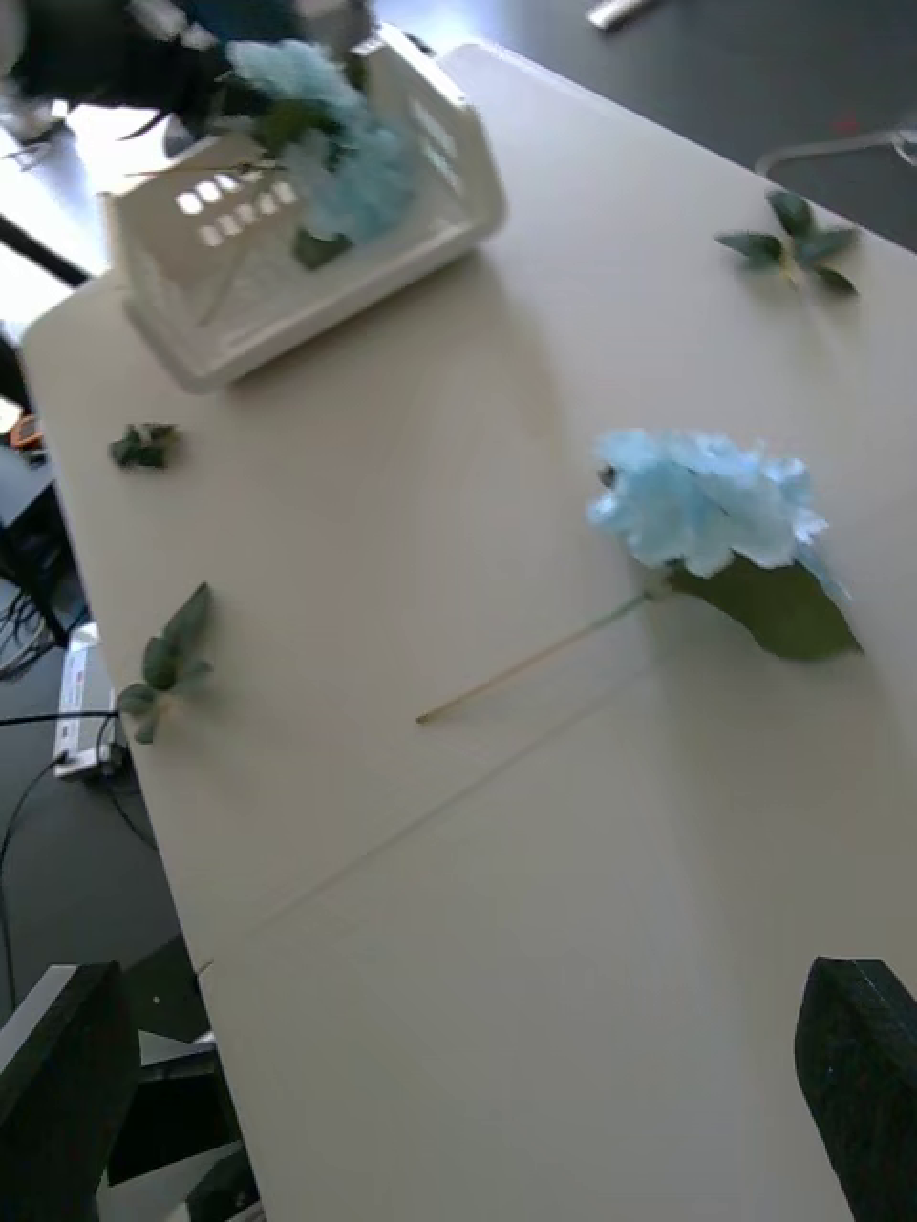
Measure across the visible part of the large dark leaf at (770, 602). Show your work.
True size ≈ 5.1 cm
Edges: (750, 633), (797, 563)
Size in the image = √((797 - 750)² + (633 - 563)²) = 84 px
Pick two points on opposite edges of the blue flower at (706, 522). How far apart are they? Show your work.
True size ≈ 8.7 cm
Edges: (699, 575), (720, 435)
Size in the image = √((720 - 699)² + (575 - 435)²) = 142 px
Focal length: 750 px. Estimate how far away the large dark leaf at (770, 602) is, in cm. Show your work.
Distance = focal length · true size / size in the image = 750 · 5.1 / 84 = 45.5 cm
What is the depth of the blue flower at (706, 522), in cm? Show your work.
Distance = focal length · true size / size in the image = 750 · 8.7 / 142 = 46.0 cm
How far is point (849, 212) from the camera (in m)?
1.654
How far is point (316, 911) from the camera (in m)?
0.477
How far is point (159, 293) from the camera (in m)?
0.775
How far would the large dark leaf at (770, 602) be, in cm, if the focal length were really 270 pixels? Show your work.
Distance = focal length · true size / size in the image = 270 · 5.1 / 84 = 16.4 cm
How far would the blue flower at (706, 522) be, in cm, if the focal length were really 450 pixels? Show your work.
Distance = focal length · true size / size in the image = 450 · 8.7 / 142 = 27.6 cm
